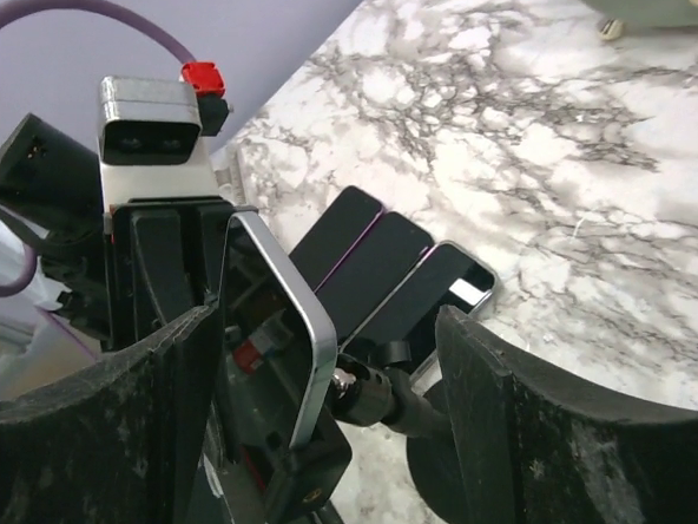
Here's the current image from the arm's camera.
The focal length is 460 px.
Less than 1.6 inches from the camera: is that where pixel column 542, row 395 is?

No.

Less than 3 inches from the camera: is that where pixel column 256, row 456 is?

No.

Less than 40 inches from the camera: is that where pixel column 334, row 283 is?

Yes.

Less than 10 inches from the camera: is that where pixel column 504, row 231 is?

No.

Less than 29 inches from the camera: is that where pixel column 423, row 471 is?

Yes.

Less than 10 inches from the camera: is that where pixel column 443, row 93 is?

No.

